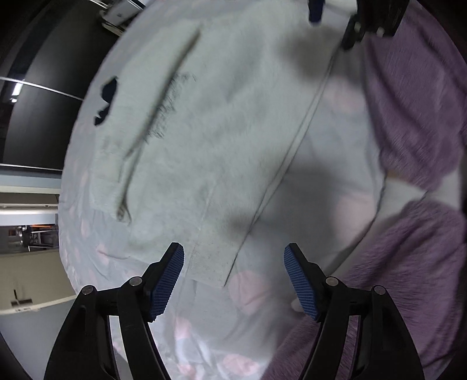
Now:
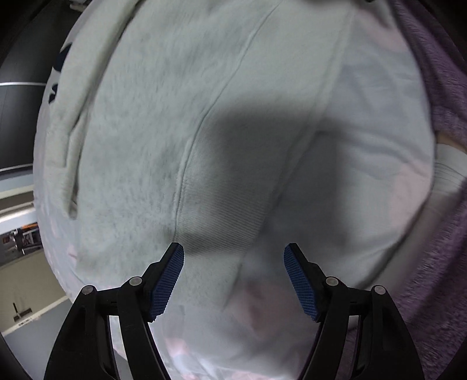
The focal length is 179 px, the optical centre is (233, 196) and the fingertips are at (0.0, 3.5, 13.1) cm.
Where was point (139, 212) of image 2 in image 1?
[182, 217]
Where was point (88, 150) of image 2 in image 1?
[152, 178]
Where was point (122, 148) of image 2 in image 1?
[177, 180]
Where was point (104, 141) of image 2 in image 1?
[164, 174]
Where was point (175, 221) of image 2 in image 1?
[202, 223]
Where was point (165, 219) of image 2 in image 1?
[196, 222]
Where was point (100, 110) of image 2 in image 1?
[161, 155]
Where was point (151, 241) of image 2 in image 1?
[185, 234]
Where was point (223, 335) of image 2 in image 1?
[221, 315]
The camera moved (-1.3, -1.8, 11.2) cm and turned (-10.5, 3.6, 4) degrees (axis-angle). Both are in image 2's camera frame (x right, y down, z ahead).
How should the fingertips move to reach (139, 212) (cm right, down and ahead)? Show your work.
Same point in image 1: (182, 217)
Lens distortion: too large to triangulate
Depth ≈ 14.6 cm
Right of the camera ≈ -8.4 cm
Down from the camera ≈ 1.4 cm
Offset = (right, down, depth) - fingertips = (-8.4, 1.4, 14.6) - (0.0, 3.5, 13.1) = (-8.4, -2.1, 1.5) cm
Between the fingers? no
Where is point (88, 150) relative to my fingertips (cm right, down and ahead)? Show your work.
Same point in image 1: (152, 178)
Lens distortion: too large to triangulate
Depth ≈ 16.4 cm
Right of the camera ≈ -18.0 cm
Down from the camera ≈ -5.7 cm
Offset = (right, down, depth) - fingertips = (-18.0, -5.7, 16.4) - (0.0, 3.5, 13.1) = (-18.0, -9.2, 3.3) cm
Between the fingers? no
